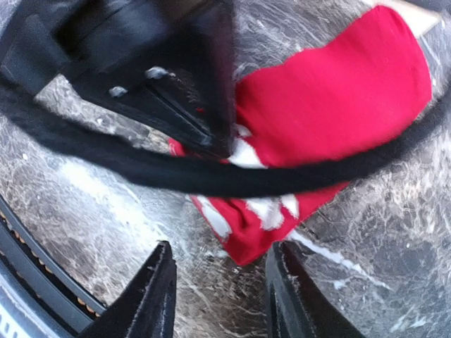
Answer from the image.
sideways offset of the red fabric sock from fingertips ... right by 72 millimeters
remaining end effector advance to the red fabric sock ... 81 millimeters
